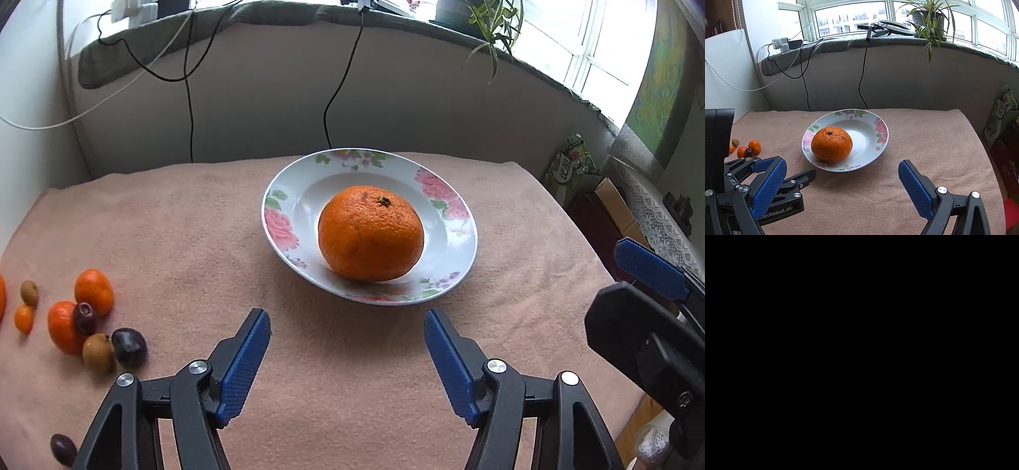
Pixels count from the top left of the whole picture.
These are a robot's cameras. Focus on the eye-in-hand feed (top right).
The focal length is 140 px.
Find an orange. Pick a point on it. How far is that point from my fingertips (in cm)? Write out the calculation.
Where the fingertips would meet: pixel (842, 159), depth ≈ 12.9 cm
Orange: pixel (832, 144), depth ≈ 22.3 cm
Forward = object depth − fingertip depth = 22.3 − 12.9 = 9.4 cm
Right of the fingertips ≈ -1.6 cm
Down from the fingertips ≈ 0.1 cm
Distance = √(forward² + right² + down²) = √(9.4² + (-1.6)² + 0.1²) = 9.5 cm
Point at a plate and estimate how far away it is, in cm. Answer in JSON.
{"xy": [872, 136], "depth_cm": 28.5}
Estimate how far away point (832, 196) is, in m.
0.204
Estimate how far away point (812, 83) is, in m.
0.532
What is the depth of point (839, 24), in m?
1.036
